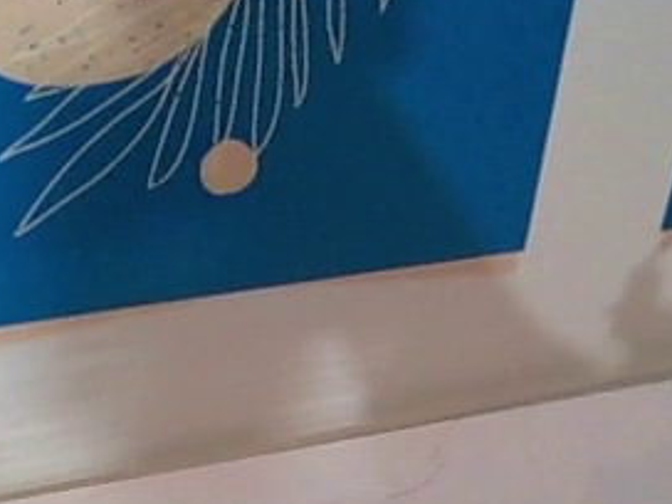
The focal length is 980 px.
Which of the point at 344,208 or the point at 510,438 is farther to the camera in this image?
the point at 510,438

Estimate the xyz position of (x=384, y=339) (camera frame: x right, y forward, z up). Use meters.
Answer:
(0.035, 0.704, -0.064)

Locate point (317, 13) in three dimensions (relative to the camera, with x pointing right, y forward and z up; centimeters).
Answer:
(-1.1, 57.0, 13.4)

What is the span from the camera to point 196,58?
554 millimetres

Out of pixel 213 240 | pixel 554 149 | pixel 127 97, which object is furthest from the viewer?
pixel 554 149

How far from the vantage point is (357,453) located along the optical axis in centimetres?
69.5

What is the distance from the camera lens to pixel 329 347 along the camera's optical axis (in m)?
0.686

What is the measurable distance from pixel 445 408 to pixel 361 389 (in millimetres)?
85

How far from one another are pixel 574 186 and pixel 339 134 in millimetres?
196

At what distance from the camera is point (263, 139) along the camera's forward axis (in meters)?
0.593

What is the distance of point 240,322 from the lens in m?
0.647

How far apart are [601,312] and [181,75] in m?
0.402

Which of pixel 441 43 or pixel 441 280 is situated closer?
pixel 441 43

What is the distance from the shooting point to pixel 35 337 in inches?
23.29

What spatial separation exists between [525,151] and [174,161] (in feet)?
0.805

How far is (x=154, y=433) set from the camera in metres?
0.660

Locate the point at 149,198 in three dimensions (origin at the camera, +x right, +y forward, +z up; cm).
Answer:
(-11.0, 58.0, 3.0)

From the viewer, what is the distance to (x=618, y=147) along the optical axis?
0.708 metres

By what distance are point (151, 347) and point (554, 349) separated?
0.332 meters

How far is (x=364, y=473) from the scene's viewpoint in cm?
67.6

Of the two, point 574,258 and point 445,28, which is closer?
point 445,28

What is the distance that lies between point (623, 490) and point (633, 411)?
0.100 m

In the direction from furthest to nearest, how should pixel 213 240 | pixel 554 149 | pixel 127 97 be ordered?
pixel 554 149
pixel 213 240
pixel 127 97
